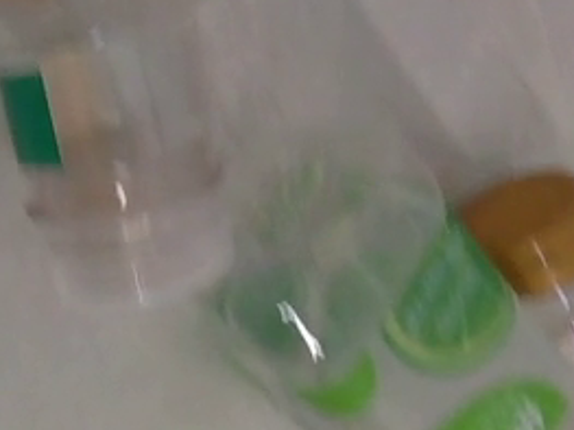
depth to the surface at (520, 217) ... 25.5cm
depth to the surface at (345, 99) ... 24.5cm
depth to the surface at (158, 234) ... 16.0cm
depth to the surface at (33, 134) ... 15.1cm
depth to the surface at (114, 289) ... 15.9cm
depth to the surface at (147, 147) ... 15.7cm
